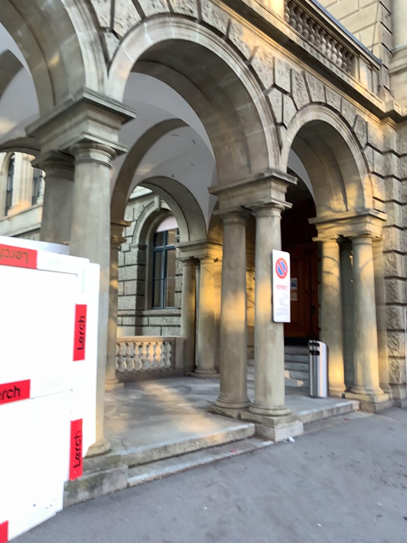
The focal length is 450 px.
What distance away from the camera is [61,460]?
12.5ft

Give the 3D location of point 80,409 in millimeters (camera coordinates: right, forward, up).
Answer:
(-1087, 4016, -1280)

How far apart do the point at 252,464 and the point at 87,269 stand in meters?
2.72

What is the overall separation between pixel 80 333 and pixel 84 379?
435 mm

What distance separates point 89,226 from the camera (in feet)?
14.3

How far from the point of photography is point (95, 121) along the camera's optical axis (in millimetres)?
4500

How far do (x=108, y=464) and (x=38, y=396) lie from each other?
1106 millimetres

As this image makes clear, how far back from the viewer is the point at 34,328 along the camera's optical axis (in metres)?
3.53

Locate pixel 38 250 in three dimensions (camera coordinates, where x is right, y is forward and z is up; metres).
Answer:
(-1.34, 3.69, 0.12)

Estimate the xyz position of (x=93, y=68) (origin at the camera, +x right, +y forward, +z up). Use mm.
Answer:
(-1106, 4559, 1997)

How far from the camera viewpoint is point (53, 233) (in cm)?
479

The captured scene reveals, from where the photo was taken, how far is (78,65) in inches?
180

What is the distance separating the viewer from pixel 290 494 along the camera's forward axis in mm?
4055

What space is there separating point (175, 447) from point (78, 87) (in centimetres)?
390

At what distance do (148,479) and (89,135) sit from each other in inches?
133

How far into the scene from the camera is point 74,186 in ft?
14.8

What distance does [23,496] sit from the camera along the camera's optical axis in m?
3.42
